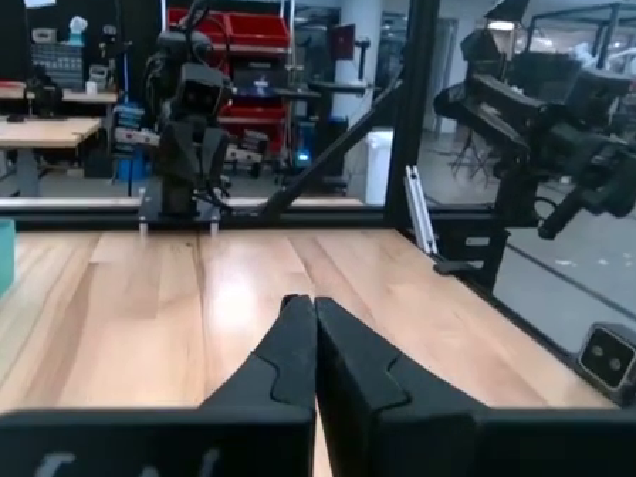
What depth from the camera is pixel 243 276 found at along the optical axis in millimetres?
566

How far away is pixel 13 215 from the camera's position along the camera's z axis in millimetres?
671

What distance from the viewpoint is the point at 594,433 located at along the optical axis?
37 millimetres

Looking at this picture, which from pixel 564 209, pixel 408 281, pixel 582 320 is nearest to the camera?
pixel 408 281

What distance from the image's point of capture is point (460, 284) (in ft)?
1.989

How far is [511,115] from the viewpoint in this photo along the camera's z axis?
2.665 feet

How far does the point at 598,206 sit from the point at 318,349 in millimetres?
765

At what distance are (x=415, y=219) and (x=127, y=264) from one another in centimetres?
43.7

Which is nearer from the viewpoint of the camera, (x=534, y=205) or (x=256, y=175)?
(x=256, y=175)

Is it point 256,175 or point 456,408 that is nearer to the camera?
point 456,408

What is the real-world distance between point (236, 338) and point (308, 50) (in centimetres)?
392.8

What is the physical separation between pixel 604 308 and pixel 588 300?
0.084 m

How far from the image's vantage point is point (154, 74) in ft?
1.769

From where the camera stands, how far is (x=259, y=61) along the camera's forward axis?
364.8 centimetres

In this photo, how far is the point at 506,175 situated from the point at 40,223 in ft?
2.555

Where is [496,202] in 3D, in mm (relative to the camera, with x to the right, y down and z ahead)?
(326, -67, 883)

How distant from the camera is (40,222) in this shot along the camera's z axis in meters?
0.644

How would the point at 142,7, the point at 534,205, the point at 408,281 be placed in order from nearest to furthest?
the point at 408,281
the point at 534,205
the point at 142,7

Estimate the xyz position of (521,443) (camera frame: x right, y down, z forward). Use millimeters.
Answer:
(15, 16, 36)

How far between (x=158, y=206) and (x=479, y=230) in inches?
21.80

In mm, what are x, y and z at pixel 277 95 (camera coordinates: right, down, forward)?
(-320, -1099, 3534)

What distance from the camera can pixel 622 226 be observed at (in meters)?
3.647

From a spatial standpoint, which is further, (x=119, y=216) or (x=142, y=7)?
(x=142, y=7)
